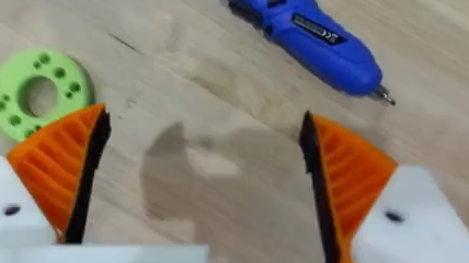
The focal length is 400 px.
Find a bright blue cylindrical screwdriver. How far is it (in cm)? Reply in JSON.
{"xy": [288, 10], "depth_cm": 35.1}
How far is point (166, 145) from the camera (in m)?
0.38
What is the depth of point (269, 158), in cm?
37.7
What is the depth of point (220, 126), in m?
0.38
